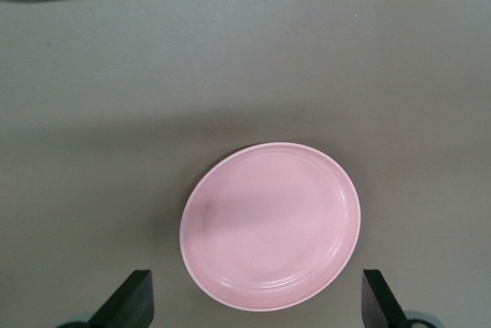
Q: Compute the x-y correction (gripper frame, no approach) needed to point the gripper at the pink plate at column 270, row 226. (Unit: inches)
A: 0.1 inches to the left, then 2.1 inches down
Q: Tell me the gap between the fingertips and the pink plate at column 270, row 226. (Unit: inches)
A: roughly 9.4 inches
